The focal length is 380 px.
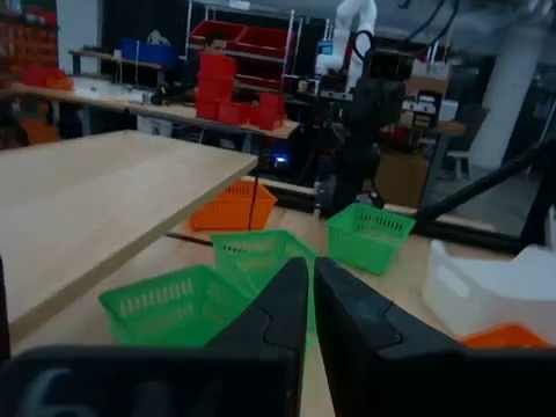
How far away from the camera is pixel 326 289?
3.50 inches

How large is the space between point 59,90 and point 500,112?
15.253 feet

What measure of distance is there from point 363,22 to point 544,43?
3197mm

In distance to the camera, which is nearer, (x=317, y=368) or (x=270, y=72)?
(x=317, y=368)

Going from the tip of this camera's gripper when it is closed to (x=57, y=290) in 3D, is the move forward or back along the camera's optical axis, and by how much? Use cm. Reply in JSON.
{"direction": "forward", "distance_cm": 6.2}

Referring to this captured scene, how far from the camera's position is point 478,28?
432.6 cm

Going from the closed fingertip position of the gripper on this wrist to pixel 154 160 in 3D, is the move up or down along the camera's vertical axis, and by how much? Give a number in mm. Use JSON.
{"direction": "up", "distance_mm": 73}

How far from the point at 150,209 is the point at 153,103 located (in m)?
2.64

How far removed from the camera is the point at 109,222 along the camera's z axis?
246 millimetres

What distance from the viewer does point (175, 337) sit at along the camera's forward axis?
1.210 feet

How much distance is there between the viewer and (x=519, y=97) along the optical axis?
14.500ft

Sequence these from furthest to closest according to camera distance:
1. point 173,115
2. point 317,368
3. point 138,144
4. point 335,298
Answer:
point 173,115
point 138,144
point 317,368
point 335,298

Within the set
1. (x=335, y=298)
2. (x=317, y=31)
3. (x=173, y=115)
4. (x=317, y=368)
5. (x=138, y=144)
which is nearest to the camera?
(x=335, y=298)

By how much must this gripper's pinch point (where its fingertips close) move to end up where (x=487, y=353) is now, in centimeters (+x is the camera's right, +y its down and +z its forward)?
(1.0, -0.6, -7.3)

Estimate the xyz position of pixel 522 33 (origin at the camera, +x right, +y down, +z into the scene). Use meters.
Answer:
(2.811, -2.014, 4.258)

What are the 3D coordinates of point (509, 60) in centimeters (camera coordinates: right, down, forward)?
(271.1, -173.2, 435.5)

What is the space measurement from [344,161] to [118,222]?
53.9cm

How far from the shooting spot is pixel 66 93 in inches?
102.00

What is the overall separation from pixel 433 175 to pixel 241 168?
2.31 metres

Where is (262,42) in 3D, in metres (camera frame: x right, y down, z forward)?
(-0.193, -2.053, 4.639)

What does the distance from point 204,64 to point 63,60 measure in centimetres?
352.8

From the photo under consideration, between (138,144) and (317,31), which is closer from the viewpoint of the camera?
(138,144)

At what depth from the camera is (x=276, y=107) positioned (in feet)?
7.92

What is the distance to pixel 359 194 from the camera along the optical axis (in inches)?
30.12

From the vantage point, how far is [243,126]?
237.2cm

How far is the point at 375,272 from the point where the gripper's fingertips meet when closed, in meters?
0.48

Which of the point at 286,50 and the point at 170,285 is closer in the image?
the point at 170,285
